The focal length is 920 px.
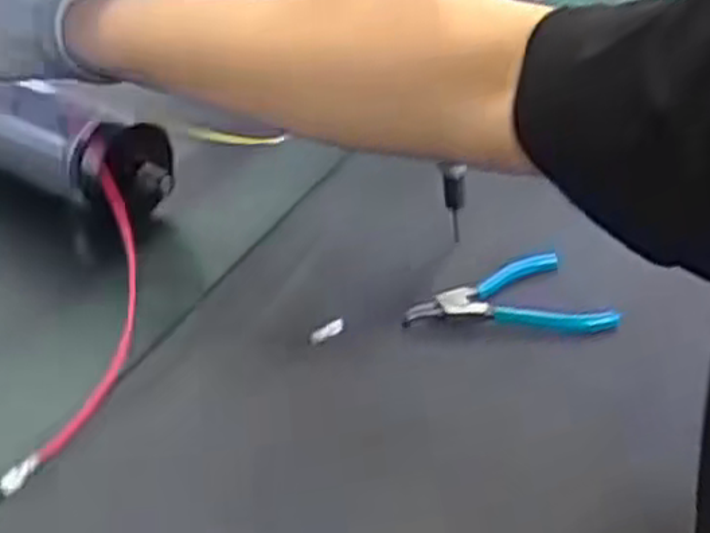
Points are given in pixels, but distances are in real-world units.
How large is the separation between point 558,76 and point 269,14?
0.154 meters

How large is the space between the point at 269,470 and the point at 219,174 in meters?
0.274

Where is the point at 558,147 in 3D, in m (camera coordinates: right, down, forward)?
(0.088, -0.051, 0.401)

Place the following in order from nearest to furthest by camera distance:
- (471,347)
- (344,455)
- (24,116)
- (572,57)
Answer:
(572,57), (344,455), (471,347), (24,116)

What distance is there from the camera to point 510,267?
63.2cm

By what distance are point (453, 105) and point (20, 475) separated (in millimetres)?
291

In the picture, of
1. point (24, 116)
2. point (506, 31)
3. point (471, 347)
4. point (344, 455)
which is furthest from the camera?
point (24, 116)

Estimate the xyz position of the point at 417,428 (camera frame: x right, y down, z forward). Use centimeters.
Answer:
(3.5, 9.2, 51.7)

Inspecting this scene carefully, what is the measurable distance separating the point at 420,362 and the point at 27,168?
366 mm

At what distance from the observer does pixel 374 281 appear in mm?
625

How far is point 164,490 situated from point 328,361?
0.142 metres

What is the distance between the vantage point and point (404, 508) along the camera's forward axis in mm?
460

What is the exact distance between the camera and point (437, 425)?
0.518 meters

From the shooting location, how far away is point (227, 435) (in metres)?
0.498

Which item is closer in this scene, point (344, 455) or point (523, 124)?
point (523, 124)

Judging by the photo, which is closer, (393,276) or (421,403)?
(421,403)

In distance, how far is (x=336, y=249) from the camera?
0.645 metres

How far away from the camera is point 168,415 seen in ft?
1.653

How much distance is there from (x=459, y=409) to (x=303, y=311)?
0.123 m

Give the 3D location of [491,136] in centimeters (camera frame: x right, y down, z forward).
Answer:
(6.8, -6.5, 46.4)

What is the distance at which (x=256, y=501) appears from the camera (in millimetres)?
462

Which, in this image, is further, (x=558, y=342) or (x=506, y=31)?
(x=558, y=342)

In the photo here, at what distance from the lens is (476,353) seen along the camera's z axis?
22.85 inches
